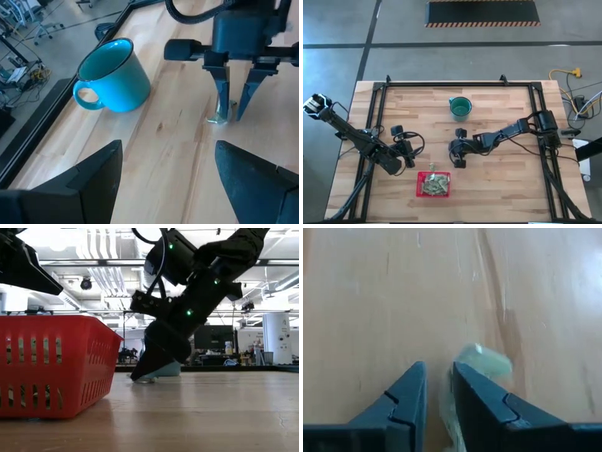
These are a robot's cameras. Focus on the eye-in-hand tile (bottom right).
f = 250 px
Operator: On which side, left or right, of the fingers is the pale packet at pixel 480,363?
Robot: right
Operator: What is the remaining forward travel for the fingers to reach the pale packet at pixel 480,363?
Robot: around 1.0 centimeters
